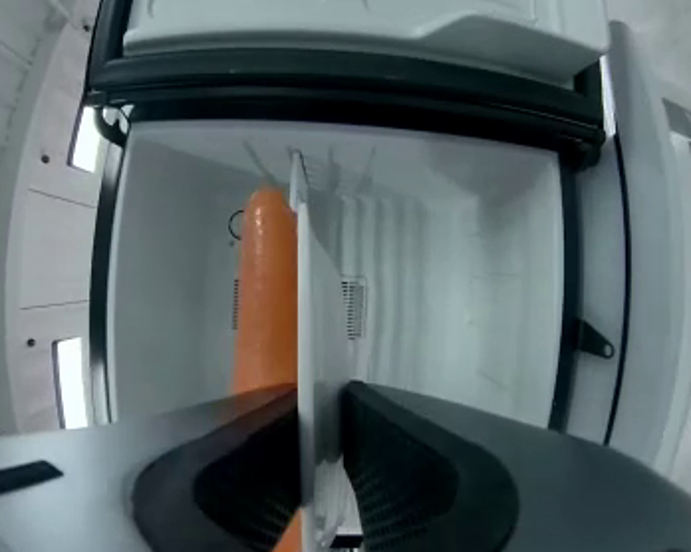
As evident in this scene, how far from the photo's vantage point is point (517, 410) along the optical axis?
28.3cm

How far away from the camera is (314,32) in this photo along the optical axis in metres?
0.165

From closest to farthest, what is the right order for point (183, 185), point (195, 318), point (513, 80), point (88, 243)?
point (513, 80) < point (183, 185) < point (195, 318) < point (88, 243)

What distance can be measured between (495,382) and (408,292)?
17.6cm

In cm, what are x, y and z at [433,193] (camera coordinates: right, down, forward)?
(11.9, -10.8, 38.1)

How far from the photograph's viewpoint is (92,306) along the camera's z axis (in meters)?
0.221

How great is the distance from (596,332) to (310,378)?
0.278 metres

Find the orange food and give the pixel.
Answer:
(265, 290)

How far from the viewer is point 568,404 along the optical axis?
0.256 meters

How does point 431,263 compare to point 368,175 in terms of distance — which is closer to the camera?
point 368,175

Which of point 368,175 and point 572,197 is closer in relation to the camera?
point 572,197

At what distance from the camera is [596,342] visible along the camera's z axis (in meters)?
0.231

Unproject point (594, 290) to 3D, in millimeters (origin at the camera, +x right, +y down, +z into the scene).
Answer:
(242, 21, 248)

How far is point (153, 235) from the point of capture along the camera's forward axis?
27.5 cm

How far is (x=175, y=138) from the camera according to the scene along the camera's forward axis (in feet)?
0.765

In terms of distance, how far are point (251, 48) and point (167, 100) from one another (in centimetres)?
7.7

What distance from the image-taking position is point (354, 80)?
17.7cm

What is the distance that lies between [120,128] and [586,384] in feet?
1.671
